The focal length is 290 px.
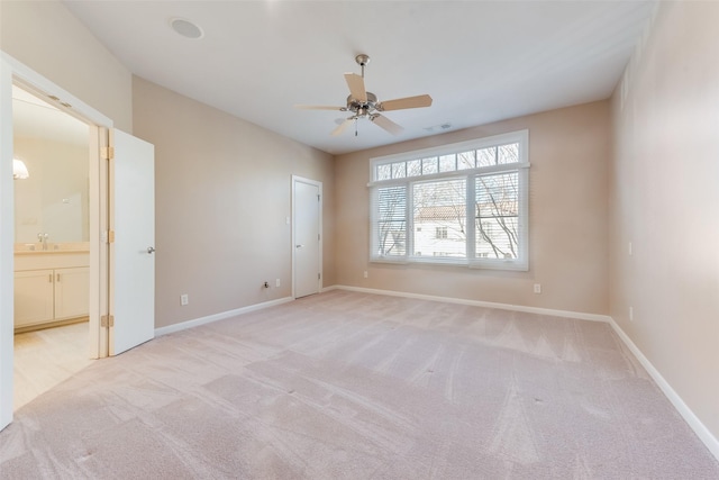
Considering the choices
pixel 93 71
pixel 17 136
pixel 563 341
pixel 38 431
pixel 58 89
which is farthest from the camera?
pixel 17 136

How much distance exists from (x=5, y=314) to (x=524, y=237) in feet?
16.7

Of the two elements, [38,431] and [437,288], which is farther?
[437,288]

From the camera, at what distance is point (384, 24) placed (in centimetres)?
232

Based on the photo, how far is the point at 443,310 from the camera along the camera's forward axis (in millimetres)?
4301

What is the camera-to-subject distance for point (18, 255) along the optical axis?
3.41 meters

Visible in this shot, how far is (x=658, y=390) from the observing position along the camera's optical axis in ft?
6.75

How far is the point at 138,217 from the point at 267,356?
1919mm

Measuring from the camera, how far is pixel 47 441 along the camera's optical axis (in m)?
1.58

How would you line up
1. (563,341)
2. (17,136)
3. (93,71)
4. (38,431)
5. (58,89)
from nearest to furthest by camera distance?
(38,431)
(58,89)
(93,71)
(563,341)
(17,136)

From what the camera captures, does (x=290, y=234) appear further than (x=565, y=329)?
Yes

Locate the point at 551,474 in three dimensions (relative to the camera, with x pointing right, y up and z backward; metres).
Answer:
(0.88, -1.08, -1.34)

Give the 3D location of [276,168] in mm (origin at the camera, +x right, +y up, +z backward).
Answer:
(-1365, 1189, -4801)

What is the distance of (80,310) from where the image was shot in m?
3.79

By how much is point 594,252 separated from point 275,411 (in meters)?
4.17

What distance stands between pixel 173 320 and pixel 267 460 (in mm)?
2632

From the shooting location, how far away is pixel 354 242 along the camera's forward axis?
5.94 m

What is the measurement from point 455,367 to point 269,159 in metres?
3.95

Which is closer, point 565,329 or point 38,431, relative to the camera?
point 38,431

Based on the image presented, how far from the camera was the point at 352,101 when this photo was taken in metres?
2.75

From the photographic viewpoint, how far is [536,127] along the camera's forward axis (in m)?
4.10

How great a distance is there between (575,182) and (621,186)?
29.7 inches

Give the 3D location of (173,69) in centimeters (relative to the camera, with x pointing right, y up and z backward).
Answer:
(-189, 174, -296)
